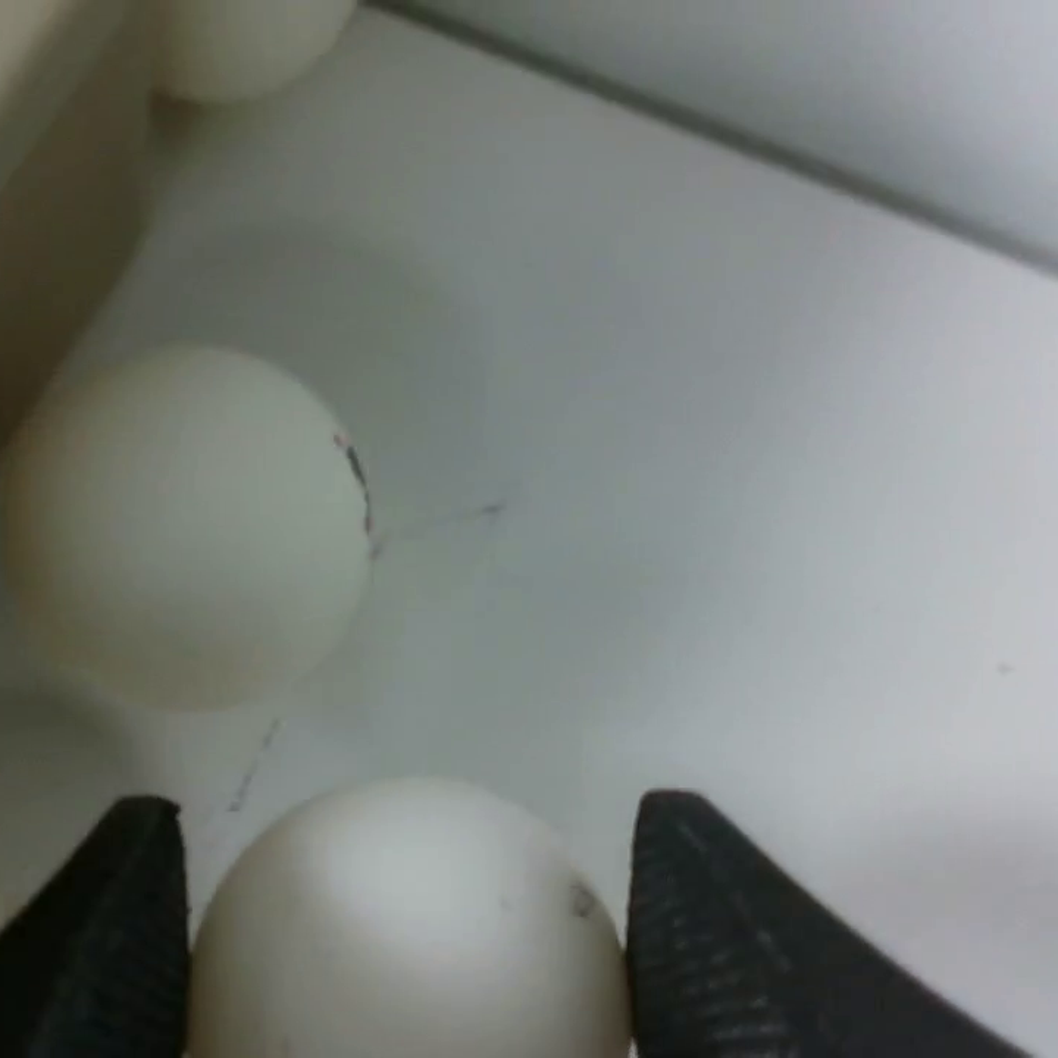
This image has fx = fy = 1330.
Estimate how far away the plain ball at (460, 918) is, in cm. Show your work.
Actual span ≈ 3.3 cm
Endpoints: (204, 918), (610, 918)
Apparent span = 610 − 204 = 406 px
Distance from the camera = focal length × actual span ÷ apparent span = 1330 × 3.3 ÷ 406 = 10.8 cm
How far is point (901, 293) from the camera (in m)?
0.19
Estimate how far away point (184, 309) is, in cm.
19.7
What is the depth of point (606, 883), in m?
0.17
